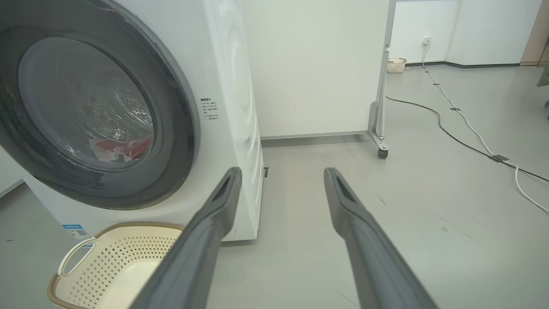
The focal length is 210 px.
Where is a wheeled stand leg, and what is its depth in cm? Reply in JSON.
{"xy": [374, 107], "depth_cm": 100.8}
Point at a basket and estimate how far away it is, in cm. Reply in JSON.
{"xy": [101, 284], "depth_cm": 54.1}
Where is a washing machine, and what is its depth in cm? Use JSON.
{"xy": [128, 118], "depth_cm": 49.4}
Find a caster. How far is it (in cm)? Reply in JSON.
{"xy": [382, 152], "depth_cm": 96.9}
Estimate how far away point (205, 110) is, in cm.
42.7
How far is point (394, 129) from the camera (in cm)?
124.6
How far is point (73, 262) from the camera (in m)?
0.69
